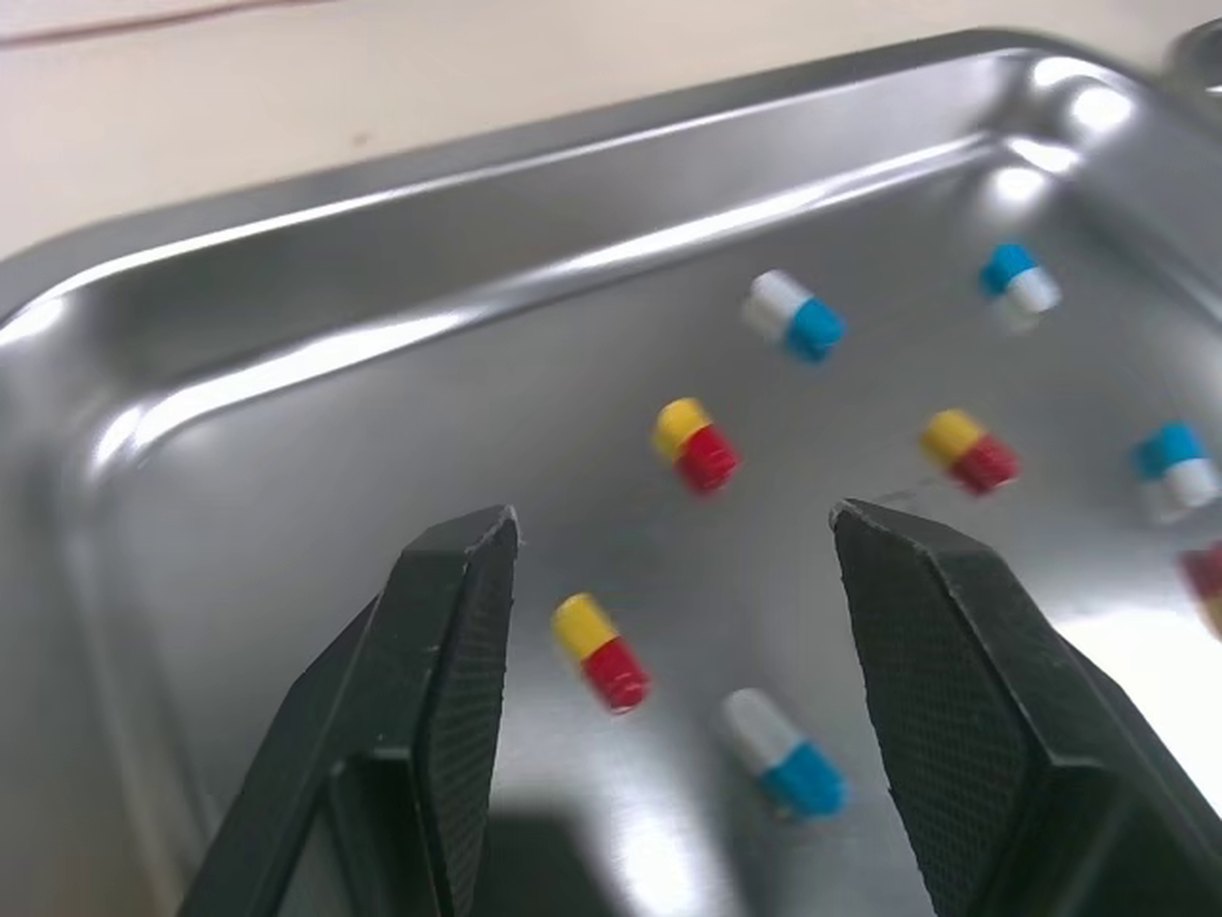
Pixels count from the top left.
1. What are the coordinates, in cm, of the capsule in a camera-centered frame with axes x right, y down, z forward?
(-0.5, 2.8, 12.5)
